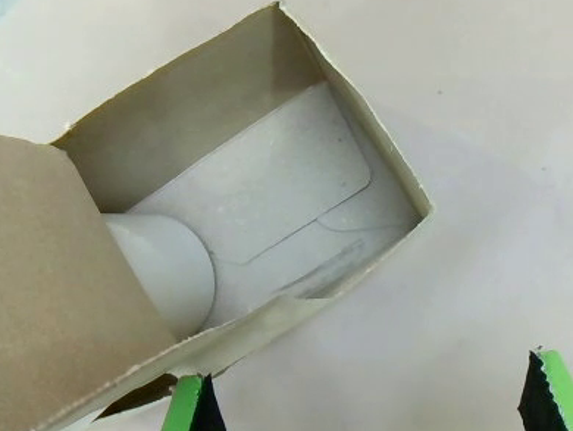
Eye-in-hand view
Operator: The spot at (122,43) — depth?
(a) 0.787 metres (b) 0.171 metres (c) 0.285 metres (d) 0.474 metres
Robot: c
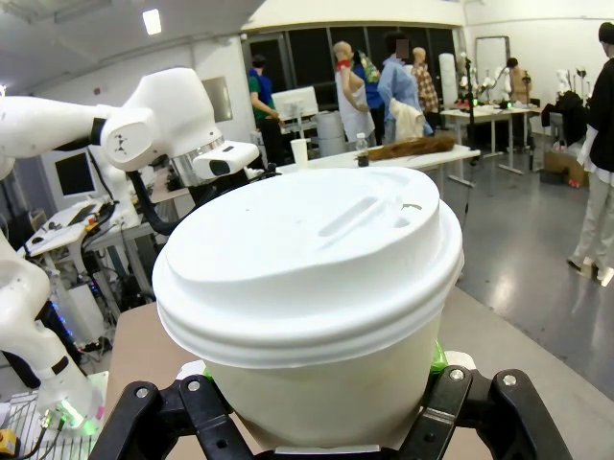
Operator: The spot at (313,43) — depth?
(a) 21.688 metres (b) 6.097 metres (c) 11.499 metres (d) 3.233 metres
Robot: b
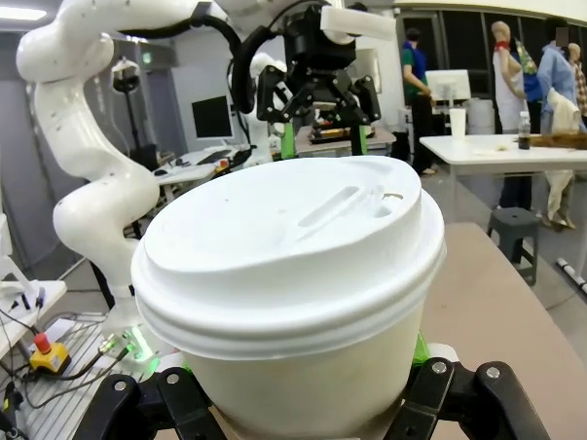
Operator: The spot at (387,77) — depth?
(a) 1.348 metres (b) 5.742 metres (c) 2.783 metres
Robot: b
